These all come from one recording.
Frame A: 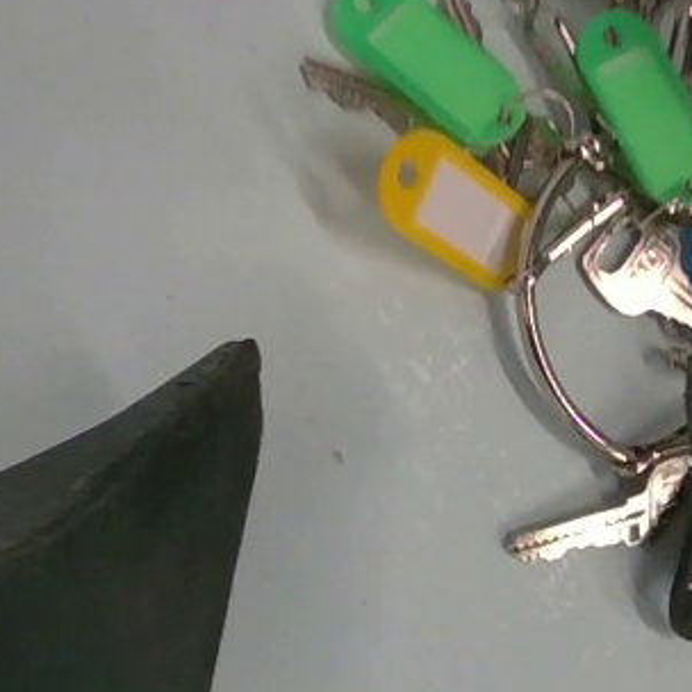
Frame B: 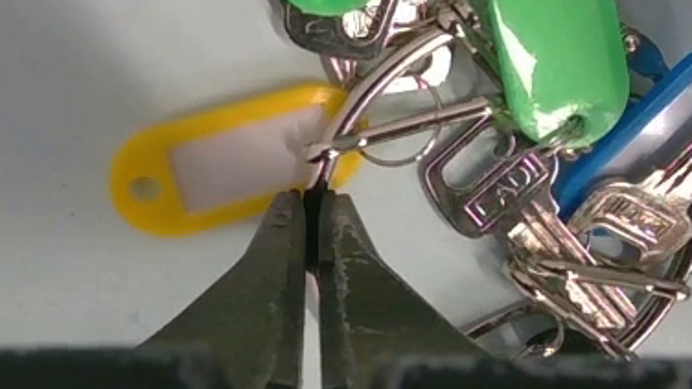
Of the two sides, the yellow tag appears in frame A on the right.
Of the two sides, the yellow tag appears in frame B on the left.
